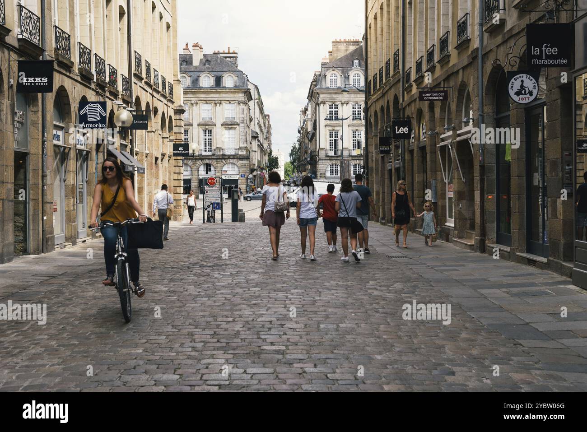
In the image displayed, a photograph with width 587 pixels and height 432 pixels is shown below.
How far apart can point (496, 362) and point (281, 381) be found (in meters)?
1.96

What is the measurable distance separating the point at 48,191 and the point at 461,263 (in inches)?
396

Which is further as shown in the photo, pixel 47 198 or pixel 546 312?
pixel 47 198

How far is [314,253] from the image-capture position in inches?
624

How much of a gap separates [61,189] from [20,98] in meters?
3.75

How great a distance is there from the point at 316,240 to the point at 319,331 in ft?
43.2

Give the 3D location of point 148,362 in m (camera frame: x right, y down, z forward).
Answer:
(-1.21, 1.22, 5.80)

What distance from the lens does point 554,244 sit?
1166cm

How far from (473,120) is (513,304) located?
28.9 ft

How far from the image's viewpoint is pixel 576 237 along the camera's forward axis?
1052cm

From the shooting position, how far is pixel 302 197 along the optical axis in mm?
15008

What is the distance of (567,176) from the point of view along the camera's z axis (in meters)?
11.4

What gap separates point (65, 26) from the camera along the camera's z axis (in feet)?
62.6

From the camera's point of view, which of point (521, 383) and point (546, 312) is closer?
point (521, 383)

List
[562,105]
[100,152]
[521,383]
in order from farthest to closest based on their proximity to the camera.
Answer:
[100,152] > [562,105] > [521,383]

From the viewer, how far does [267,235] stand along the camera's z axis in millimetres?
23266

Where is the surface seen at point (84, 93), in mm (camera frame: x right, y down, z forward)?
(-6217, -3643, 20641)

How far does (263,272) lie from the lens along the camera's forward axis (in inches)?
483

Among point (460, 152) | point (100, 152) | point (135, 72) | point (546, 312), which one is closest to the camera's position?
point (546, 312)

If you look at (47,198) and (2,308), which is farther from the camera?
(47,198)

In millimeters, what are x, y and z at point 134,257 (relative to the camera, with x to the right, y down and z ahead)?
(-1872, 490, 8180)

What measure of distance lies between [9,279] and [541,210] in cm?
964
